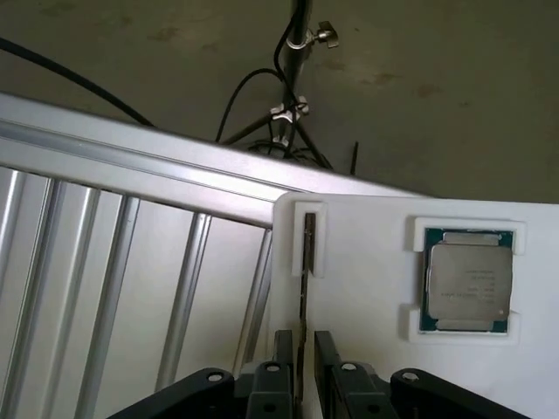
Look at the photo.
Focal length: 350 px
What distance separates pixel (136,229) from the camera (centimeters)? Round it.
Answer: 19cm from the camera.
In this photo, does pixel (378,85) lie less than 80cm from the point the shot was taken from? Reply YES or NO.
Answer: NO.
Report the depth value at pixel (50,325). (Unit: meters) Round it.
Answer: About 0.18m.
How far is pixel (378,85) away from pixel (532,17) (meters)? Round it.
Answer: Looks like 0.55m.
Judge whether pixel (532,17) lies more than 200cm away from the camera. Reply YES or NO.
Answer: NO.
